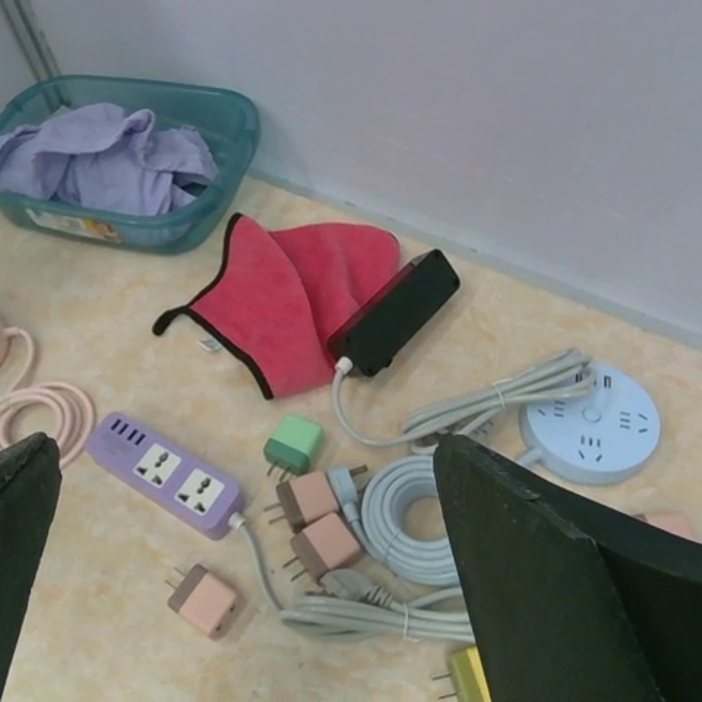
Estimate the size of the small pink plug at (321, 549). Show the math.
Physical size: about 4.8 cm
Edges: (301, 562), (350, 531)
Size in the image = sqrt((350 - 301)^2 + (562 - 531)^2) = 58 px
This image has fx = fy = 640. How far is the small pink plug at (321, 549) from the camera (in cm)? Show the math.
Depth = focal length * physical size / size in the image = 640 * 4.8 / 58 = 53.0 cm
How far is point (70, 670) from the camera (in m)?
0.514
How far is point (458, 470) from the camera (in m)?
0.132
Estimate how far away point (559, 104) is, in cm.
54.7
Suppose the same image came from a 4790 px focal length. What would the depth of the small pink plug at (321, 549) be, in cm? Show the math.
Depth = focal length * physical size / size in the image = 4790 * 4.8 / 58 = 396.4 cm
